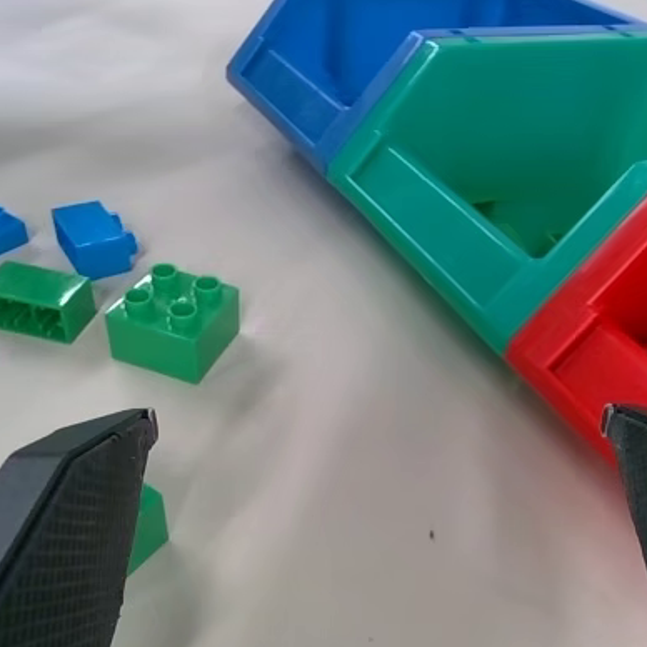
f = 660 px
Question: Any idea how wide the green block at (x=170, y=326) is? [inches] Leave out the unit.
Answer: 1.5

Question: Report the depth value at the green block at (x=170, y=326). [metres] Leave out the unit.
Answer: 0.206

